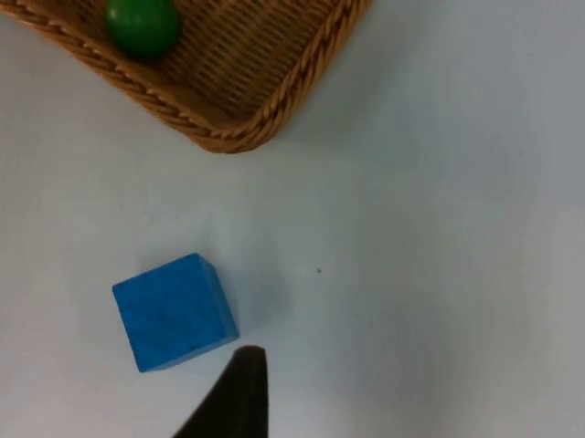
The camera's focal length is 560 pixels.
Input: For this image, determine the depth of the green ball at (141,25).
A: 665 millimeters B: 87 millimeters C: 338 millimeters D: 172 millimeters
Output: C: 338 millimeters
Input: I need the actual distance from the green ball at (141,25) to the blue cube at (175,312), not the on-screen one.
A: 175 millimeters B: 333 millimeters
Output: A: 175 millimeters
Input: I'd like the distance from the camera to the point at (399,380).
A: 334 millimeters B: 598 millimeters
Output: A: 334 millimeters
Input: Is the gap between the camera and the blue cube at (175,312) smaller than 400 millimeters?
A: Yes B: No
Output: A: Yes
Input: Find out if the point at (226,349) is farther than 200 millimeters from the camera
A: Yes B: No
Output: A: Yes
Input: Give the depth of the point at (409,244) relative to the camera.
A: 158 millimeters B: 235 millimeters C: 349 millimeters D: 107 millimeters
Output: C: 349 millimeters
Input: How far is the point at (434,231) from me, looking through this camera?
A: 715 millimeters B: 350 millimeters C: 171 millimeters D: 84 millimeters
Output: B: 350 millimeters
